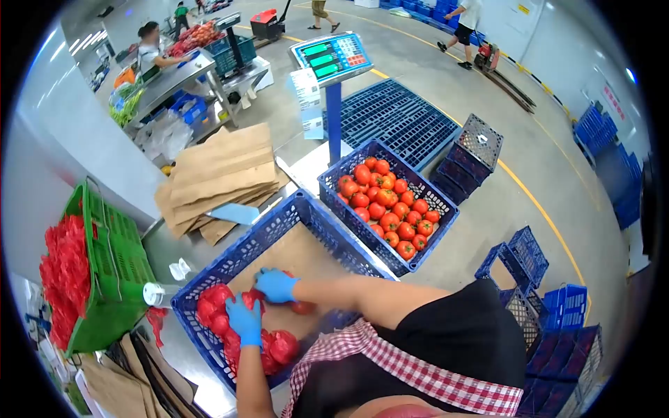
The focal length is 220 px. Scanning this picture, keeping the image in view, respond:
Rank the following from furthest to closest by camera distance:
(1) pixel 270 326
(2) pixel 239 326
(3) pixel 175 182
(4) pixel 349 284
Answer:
(3) pixel 175 182 → (1) pixel 270 326 → (2) pixel 239 326 → (4) pixel 349 284

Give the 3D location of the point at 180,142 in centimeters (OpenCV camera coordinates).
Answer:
(-145.7, -62.5, 165.6)

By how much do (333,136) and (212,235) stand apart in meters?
0.584

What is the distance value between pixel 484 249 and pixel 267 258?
1.713 meters

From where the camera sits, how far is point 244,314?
1.486 ft

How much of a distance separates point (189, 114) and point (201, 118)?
152 mm

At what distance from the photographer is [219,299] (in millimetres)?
513

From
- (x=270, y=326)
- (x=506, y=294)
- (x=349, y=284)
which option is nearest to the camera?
(x=349, y=284)

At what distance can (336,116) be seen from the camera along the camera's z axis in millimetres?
741

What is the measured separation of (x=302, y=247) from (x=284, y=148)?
1.455m

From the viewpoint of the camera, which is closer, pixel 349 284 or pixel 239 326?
pixel 349 284

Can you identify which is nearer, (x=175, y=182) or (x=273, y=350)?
(x=273, y=350)

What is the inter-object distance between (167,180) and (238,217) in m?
0.357

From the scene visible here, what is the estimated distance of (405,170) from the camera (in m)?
0.877

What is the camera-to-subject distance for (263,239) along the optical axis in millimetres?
569

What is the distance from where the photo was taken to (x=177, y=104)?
173.4 centimetres

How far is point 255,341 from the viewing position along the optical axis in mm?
409

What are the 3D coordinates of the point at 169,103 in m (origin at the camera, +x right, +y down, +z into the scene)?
(-1.905, -1.228, 1.787)

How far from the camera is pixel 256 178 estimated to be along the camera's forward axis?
0.656 metres

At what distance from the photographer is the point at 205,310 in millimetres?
491

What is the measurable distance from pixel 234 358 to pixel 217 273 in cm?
25.3

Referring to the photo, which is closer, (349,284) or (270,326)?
(349,284)

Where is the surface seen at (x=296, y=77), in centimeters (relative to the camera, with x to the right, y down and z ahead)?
(-8.6, -33.2, 47.2)
